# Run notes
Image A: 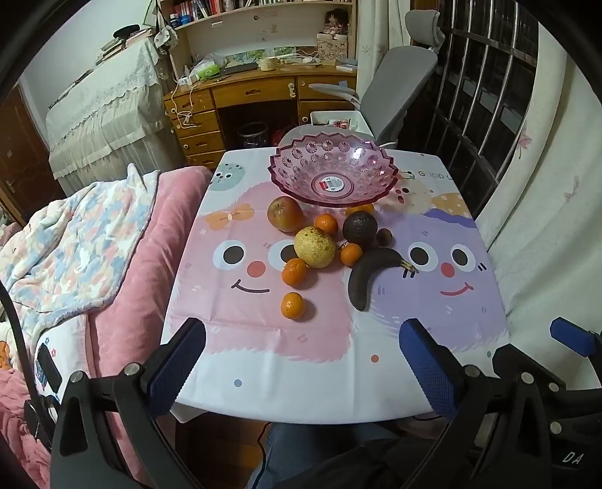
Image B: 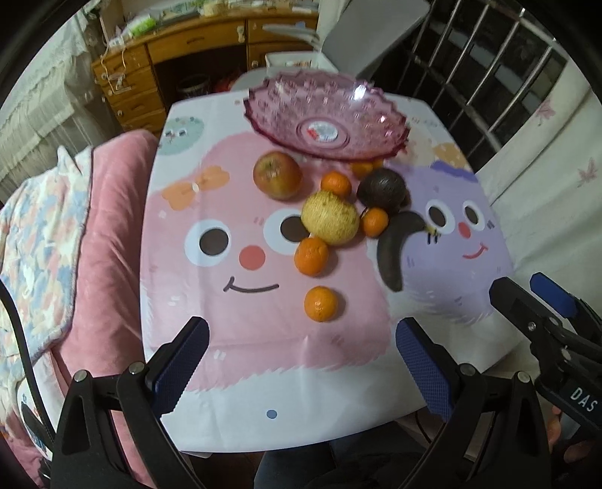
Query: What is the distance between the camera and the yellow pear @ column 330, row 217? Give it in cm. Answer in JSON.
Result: {"result_cm": 26.0}
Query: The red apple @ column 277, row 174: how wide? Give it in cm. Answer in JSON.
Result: {"result_cm": 6.9}
